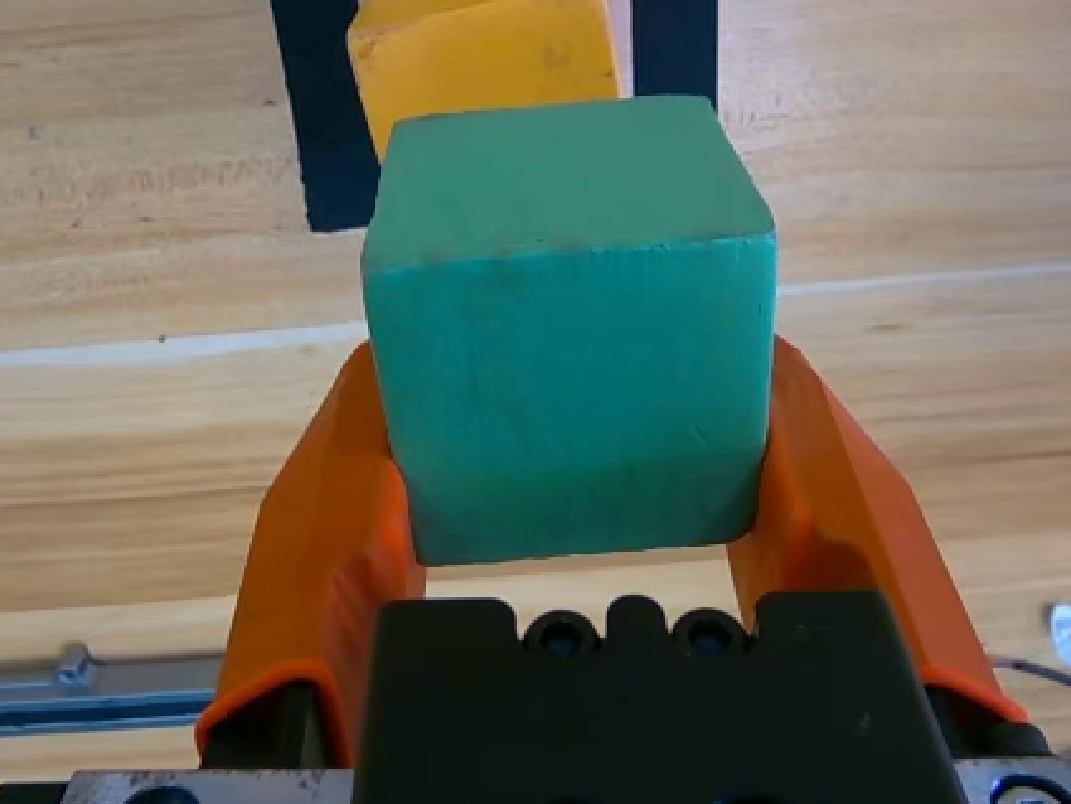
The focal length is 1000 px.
**Question:** how wide the matte teal-green cube is in centimetres?
**Answer:** 4.0 centimetres.

